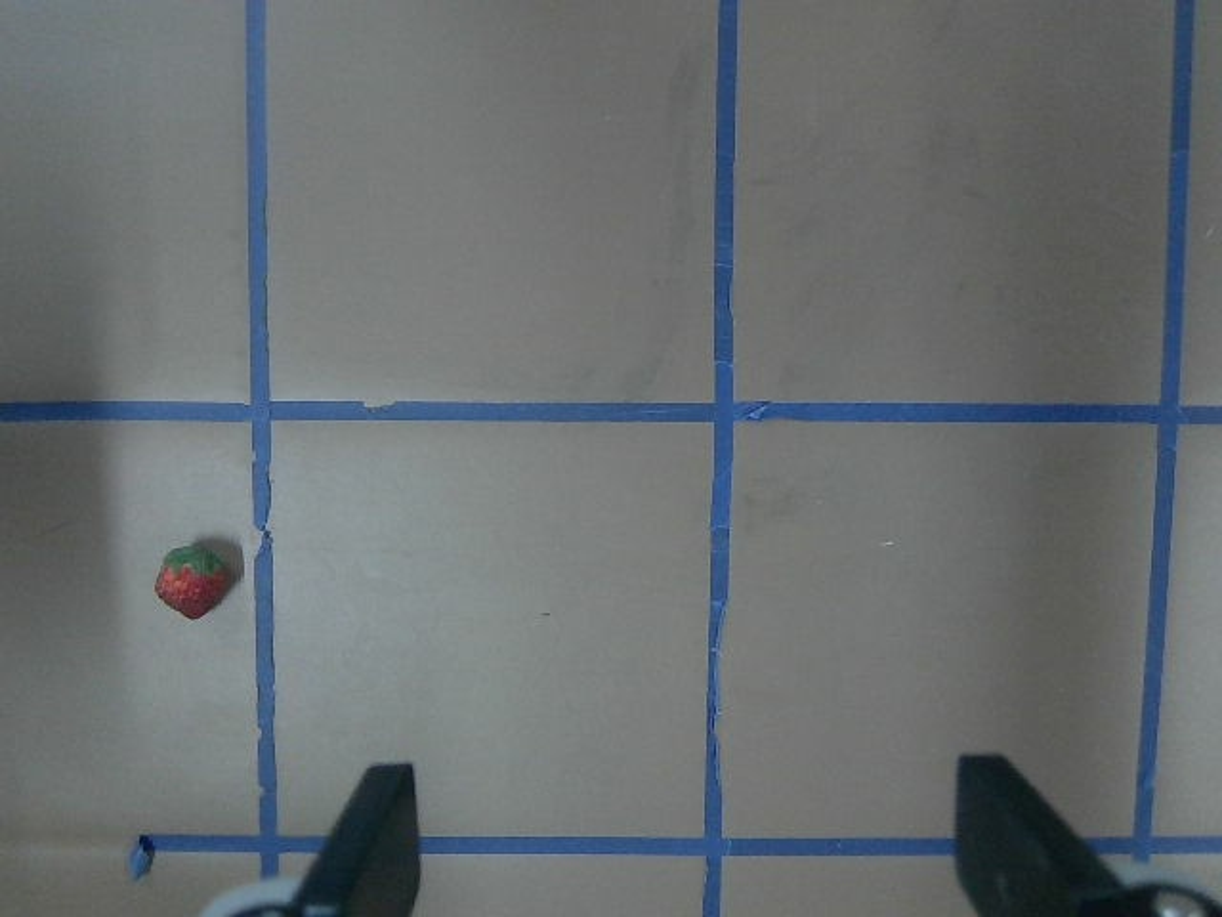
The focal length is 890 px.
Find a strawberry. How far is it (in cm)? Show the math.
Pixel: (193, 581)
Endpoints: (162, 560), (220, 598)
Apparent span = √((220 - 162)² + (598 - 560)²) = 69 px
Actual span ≈ 3.4 cm
Distance = focal length · actual span / apparent span = 890 · 3.4 / 69 = 43.9 cm
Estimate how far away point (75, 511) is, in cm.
46.8
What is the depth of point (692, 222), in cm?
45.7
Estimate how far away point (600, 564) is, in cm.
47.1
